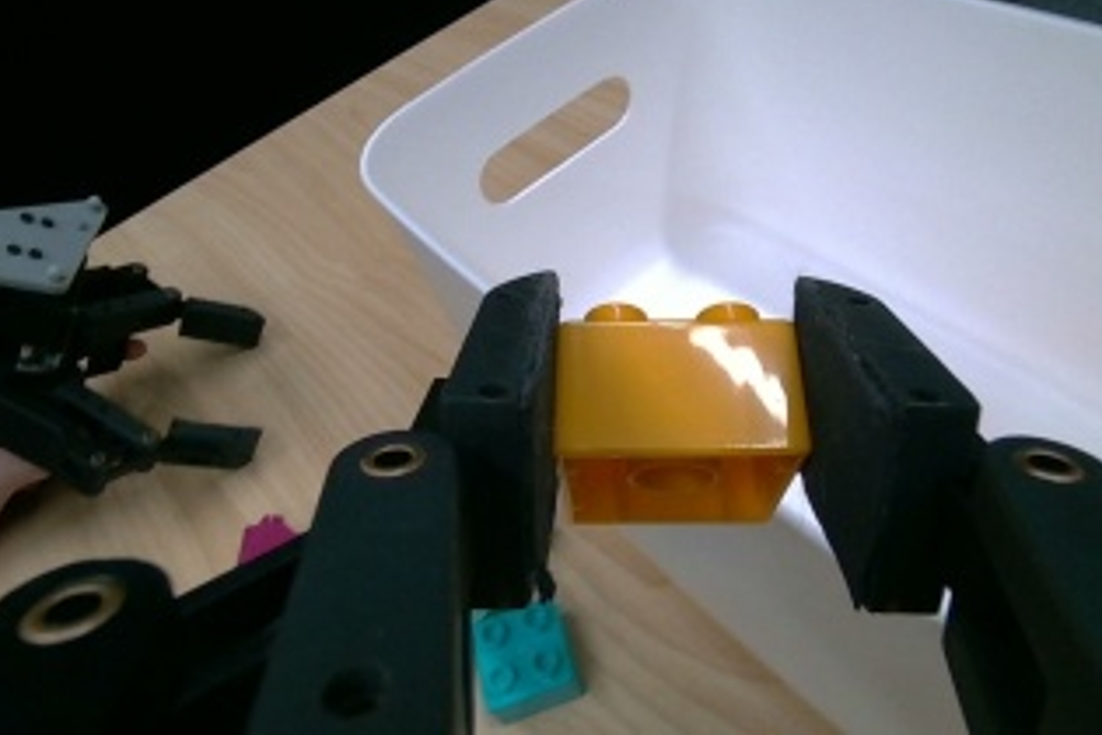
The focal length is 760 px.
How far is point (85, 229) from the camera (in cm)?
32.3
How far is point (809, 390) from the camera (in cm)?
9.7
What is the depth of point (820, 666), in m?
0.202
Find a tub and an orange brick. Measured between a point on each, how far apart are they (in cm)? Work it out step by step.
Tub: pixel (995, 141), depth ≈ 26.5 cm
Orange brick: pixel (680, 421), depth ≈ 9.6 cm
Difference in the image plane ≈ 14.6 cm
Depth difference = 26.5 − 9.6 = 16.9 cm
Straight-line distance = √(difference in the image plane² + depth difference²) = √(14.6² + 16.9²) = 22.3 cm
